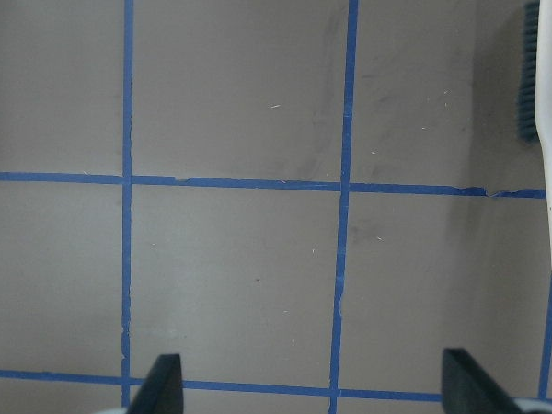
<question>Guess how far pixel (151, 343) is from the lens. (in cm) A rough figure will do. Digits only.</question>
<answer>50</answer>
<question>If I'm looking through this camera, how far away is pixel (261, 357)? (in cm) A rough figure will do. Digits only.</question>
<answer>49</answer>
<question>Is pixel (246, 236) less than 95 cm from the camera? True or false?</question>
<answer>True</answer>
<question>How far into the scene is pixel (290, 374), counting from the camera? (in cm) A rough figure will do. Digits only.</question>
<answer>50</answer>
<question>what is distance of pixel (411, 52) to the camera
(in cm) A rough figure will do. Digits only.</question>
<answer>45</answer>
<question>please estimate depth for pixel (369, 217)
(in cm) A rough figure will do. Digits only.</question>
<answer>47</answer>
